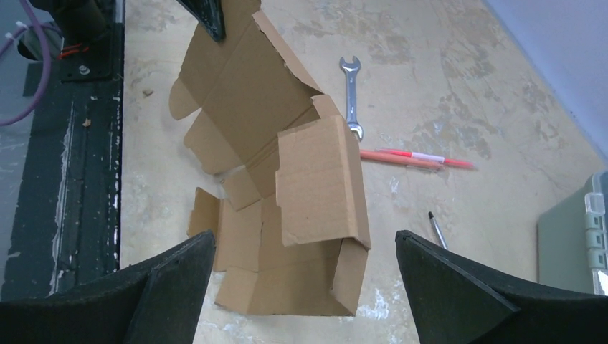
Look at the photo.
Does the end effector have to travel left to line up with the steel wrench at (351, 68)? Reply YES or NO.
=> NO
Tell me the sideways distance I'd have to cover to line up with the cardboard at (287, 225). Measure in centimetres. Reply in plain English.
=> Compared with the fingertips, the cardboard at (287, 225) sits off to the side by 1.3 cm to the left.
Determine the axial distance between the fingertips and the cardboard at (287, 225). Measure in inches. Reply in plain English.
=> The cardboard at (287, 225) lies ahead of the gripper tips, along the gripper axis, by 1.4 in.
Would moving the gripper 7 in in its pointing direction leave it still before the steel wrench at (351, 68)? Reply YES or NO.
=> YES
